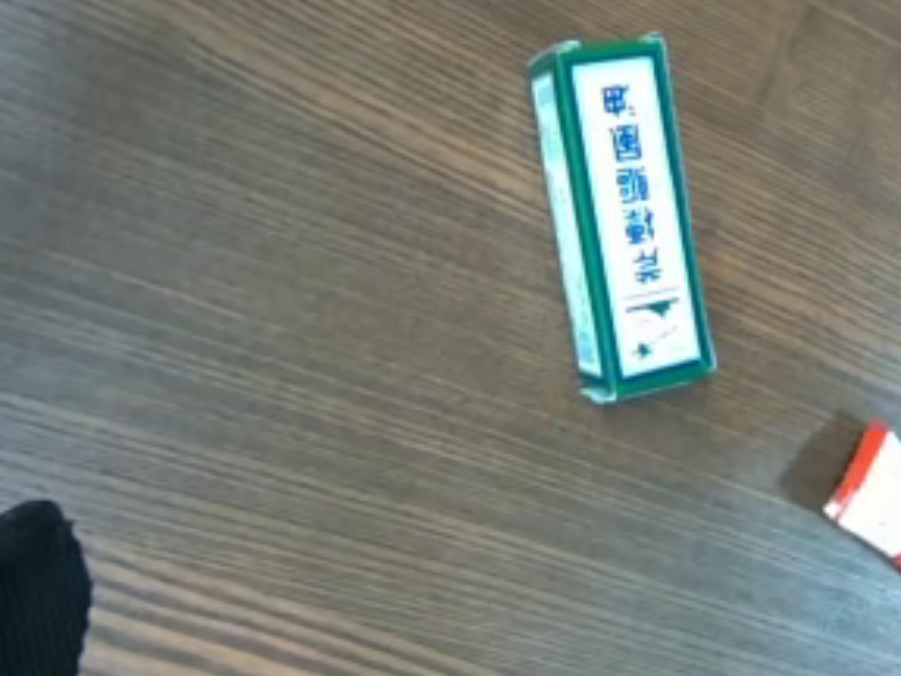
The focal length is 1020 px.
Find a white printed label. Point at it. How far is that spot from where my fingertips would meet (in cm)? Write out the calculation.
Where the fingertips would meet: pixel (585, 556), depth ~ 9.5 cm
White printed label: pixel (624, 120), depth ~ 27.3 cm
Forward = object depth - fingertip depth = 27.3 - 9.5 = 17.8 cm
Right of the fingertips ~ 0.8 cm
Down from the fingertips ~ -5.4 cm
Straight-line distance = sqrt(forward**2 + right**2 + down**2) = sqrt(17.8**2 + 0.8**2 + (-5.4)**2) = 18.6 cm
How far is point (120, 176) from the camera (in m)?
0.26
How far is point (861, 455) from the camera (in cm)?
31.7
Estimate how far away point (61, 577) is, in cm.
9.2
